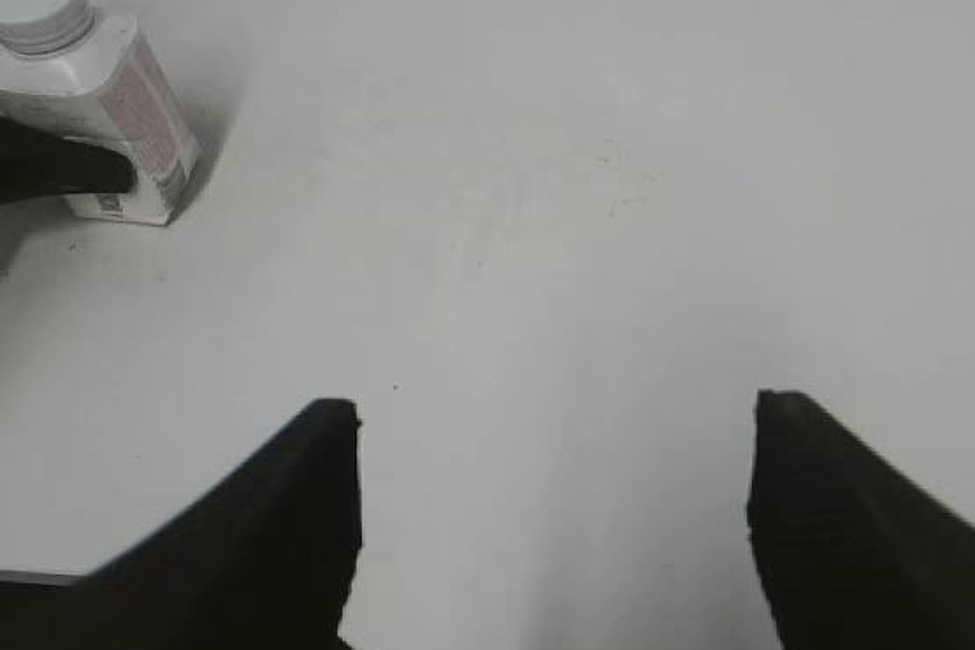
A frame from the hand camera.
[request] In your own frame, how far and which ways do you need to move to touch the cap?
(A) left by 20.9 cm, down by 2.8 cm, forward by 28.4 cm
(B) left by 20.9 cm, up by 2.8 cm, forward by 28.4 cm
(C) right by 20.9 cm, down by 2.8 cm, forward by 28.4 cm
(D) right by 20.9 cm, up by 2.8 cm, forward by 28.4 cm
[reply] B
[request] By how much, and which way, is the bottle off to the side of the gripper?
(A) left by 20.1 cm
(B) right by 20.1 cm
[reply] A
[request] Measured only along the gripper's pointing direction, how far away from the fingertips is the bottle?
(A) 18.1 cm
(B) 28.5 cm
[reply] B
